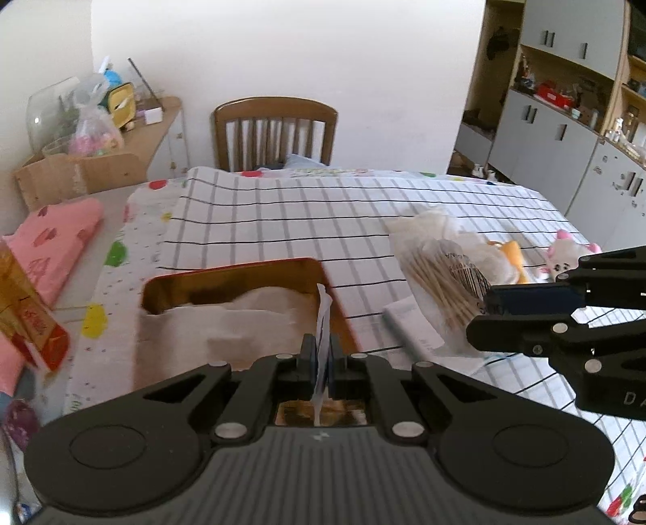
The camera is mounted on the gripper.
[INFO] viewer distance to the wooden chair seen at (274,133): 42.2 in
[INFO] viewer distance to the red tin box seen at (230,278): 11.5 in
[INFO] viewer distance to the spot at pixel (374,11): 33.1 in
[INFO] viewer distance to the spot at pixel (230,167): 45.0 in
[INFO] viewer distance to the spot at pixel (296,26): 33.0 in
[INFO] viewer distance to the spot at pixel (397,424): 2.4 in
